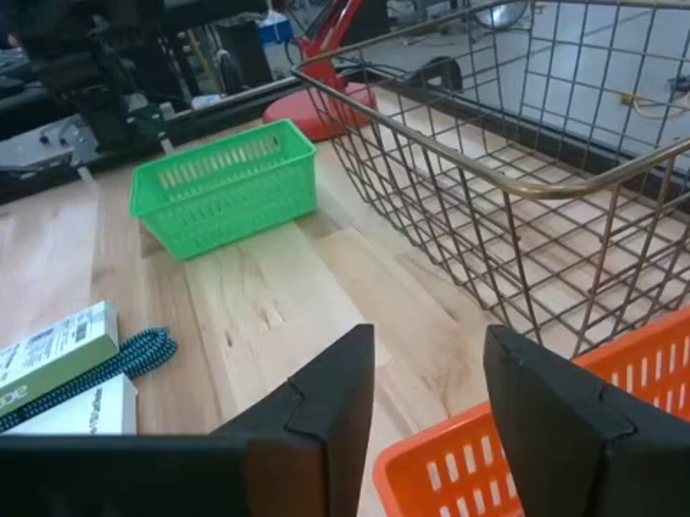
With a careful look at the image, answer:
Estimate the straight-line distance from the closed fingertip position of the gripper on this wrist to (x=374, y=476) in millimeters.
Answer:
62

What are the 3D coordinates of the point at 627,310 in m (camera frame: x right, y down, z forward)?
(0.158, 0.029, 0.246)

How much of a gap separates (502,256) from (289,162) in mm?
185

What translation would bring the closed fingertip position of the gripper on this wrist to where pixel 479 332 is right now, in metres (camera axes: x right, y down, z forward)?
(0.057, 0.023, 0.153)

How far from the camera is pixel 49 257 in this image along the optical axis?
47.3 cm

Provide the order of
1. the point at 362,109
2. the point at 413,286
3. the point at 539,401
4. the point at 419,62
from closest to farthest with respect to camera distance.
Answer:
the point at 539,401 → the point at 362,109 → the point at 413,286 → the point at 419,62

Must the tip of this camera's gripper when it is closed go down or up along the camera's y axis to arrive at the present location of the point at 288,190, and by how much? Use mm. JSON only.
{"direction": "up", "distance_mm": 77}

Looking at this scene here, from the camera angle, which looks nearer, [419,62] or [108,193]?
[108,193]

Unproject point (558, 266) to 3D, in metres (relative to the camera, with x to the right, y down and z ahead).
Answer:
(0.137, 0.005, 0.288)

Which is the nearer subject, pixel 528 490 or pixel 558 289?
pixel 528 490

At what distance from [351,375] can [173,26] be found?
3.769ft

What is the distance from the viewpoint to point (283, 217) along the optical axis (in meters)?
0.412

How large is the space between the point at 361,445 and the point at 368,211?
1.068ft

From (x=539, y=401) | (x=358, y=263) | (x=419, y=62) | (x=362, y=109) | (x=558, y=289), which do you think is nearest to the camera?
(x=539, y=401)

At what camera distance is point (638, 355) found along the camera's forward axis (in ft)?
0.524

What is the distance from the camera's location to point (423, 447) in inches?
5.75

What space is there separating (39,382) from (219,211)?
0.554ft

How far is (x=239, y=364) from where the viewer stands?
11.40 inches

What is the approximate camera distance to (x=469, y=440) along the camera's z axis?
0.151 m

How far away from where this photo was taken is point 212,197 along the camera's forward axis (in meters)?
0.378

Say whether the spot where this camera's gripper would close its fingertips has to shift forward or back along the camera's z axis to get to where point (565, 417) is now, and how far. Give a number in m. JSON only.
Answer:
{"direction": "back", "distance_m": 0.042}

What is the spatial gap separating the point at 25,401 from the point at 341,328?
0.185 m

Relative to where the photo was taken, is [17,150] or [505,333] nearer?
[505,333]

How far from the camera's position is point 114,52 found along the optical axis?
590mm

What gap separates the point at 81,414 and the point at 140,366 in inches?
1.88

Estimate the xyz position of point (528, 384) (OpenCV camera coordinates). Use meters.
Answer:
(0.032, 0.022, 0.078)

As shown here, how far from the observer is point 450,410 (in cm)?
22.5
